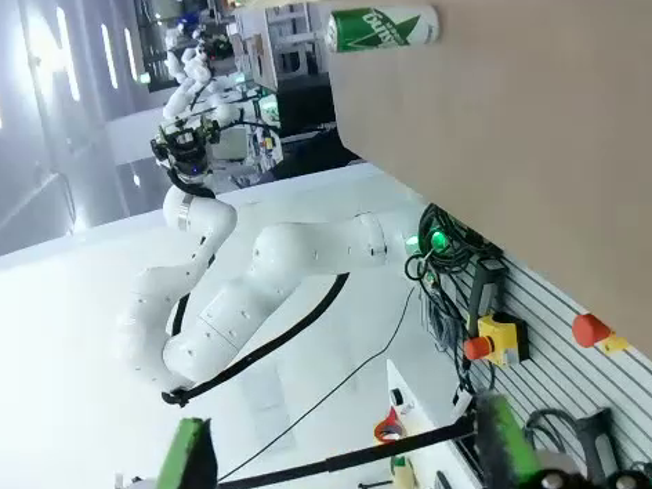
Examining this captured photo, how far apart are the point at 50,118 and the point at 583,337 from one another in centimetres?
426.1

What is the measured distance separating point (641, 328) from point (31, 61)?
169.06 inches

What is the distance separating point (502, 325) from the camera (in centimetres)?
78.8

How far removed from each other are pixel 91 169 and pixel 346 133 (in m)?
4.25

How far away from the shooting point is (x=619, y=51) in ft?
1.00

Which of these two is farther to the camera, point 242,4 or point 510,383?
point 510,383

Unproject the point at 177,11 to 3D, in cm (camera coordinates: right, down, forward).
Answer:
(-240.0, -376.2, 719.8)

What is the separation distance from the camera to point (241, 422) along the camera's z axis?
89.26 inches

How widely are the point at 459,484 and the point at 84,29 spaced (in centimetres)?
578.9

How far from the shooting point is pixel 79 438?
6.773 feet

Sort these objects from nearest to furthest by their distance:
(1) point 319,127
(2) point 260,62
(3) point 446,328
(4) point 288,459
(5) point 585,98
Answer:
(5) point 585,98 < (3) point 446,328 < (4) point 288,459 < (2) point 260,62 < (1) point 319,127

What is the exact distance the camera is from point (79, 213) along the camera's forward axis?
400.5 centimetres

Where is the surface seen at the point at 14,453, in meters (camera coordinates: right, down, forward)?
(-1.593, 1.017, 2.012)

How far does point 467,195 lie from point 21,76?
376.4cm

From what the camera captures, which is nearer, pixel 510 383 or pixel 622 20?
pixel 622 20

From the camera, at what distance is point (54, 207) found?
347.9cm

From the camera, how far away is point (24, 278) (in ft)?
5.88

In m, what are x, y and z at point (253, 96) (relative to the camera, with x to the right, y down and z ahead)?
(-0.460, -0.938, 3.030)

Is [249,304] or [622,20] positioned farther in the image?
[249,304]

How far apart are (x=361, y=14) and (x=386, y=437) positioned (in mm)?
1168

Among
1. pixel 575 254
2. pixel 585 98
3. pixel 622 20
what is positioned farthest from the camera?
pixel 575 254

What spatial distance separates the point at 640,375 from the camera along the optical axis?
516mm

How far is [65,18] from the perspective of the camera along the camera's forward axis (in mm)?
4255
